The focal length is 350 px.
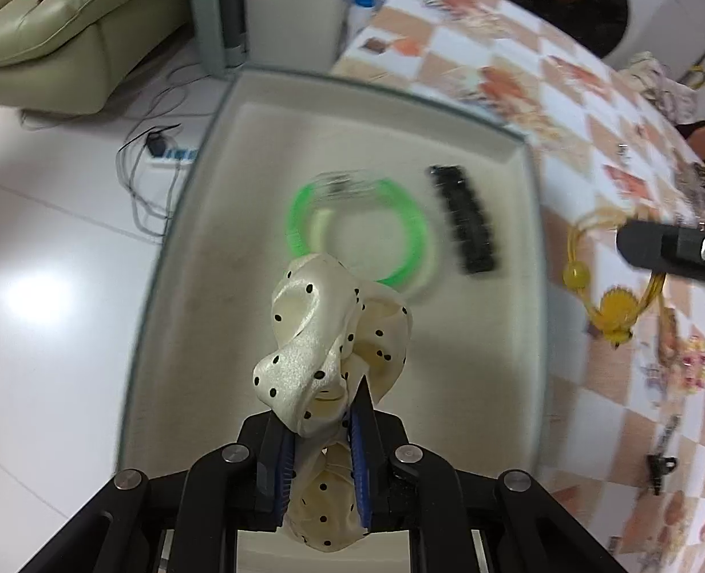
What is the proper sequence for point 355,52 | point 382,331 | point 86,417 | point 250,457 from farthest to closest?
point 86,417, point 355,52, point 382,331, point 250,457

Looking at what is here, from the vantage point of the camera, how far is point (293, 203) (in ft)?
0.652

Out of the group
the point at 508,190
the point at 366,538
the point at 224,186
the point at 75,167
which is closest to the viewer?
the point at 366,538

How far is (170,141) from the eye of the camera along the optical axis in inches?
30.29

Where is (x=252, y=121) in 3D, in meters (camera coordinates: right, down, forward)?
(-0.067, -0.114, 0.217)

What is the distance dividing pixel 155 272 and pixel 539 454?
0.719 ft

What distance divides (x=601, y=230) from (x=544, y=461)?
20.1 centimetres

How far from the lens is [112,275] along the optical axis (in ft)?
2.272

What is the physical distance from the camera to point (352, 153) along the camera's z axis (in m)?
0.222

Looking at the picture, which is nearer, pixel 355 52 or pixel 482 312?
pixel 482 312

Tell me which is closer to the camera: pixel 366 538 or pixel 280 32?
pixel 366 538

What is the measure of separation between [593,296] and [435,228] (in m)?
0.149

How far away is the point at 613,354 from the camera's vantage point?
0.735ft

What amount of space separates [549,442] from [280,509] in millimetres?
206

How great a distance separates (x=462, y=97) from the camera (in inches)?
10.56

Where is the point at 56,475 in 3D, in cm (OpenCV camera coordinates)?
(-70.1, 45.6, 53.0)

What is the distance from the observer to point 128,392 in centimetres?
12.7

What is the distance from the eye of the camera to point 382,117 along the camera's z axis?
22.7 cm

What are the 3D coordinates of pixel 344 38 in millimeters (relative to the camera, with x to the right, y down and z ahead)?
(-8, -762, 890)

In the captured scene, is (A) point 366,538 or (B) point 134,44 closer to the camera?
(A) point 366,538

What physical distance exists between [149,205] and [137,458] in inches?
31.29

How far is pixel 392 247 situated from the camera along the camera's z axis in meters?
0.205

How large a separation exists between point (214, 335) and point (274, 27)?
99.5 cm
